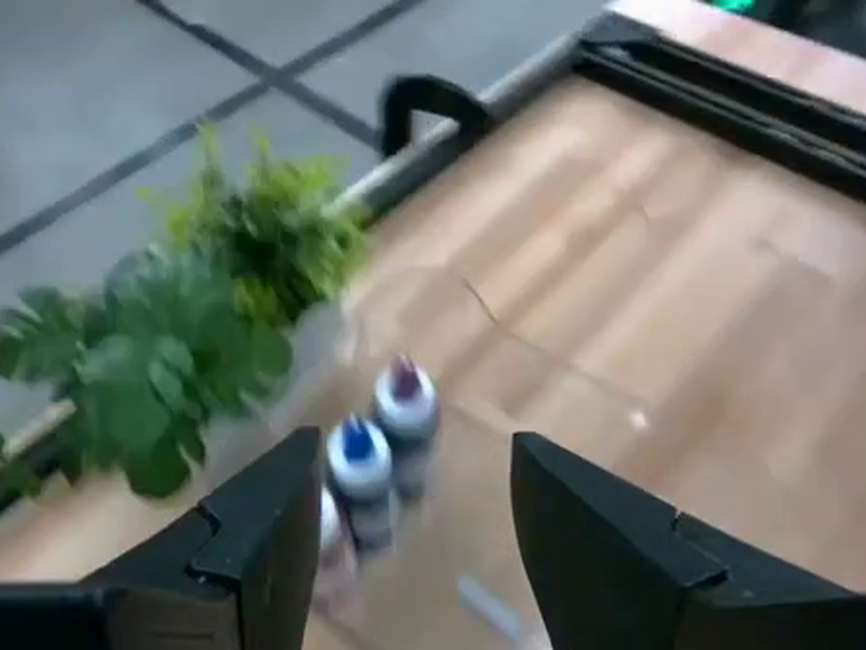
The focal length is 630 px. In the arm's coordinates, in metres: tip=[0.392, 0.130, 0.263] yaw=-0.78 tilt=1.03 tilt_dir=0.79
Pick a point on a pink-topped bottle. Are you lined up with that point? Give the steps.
Pink-topped bottle: at (406, 397)
Where the gripper would land, going straight down: below the picture
Gap right in the picture ≈ 0.006 m
Gap up in the picture ≈ 0.114 m
Picture right, in the arm's axes = (cos(yaw), sin(yaw)) = (cos(-0.78), sin(-0.78)) = (0.711, -0.703)
Picture up, in the arm's axes = (-sin(yaw), cos(yaw)) = (0.703, 0.711)
Move = gap right · picture right + gap up · picture up = 0.006 · (0.711, -0.703) + 0.114 · (0.703, 0.711) = (0.084, 0.077) m
Target = tip + move = (0.392, 0.130) + (0.084, 0.077) = (0.476, 0.207) m
Distance to move = √(0.084² + 0.077²) = 0.114 m
Lined up (within 0.02 m)? 0.114 ≥ 0.02, so no
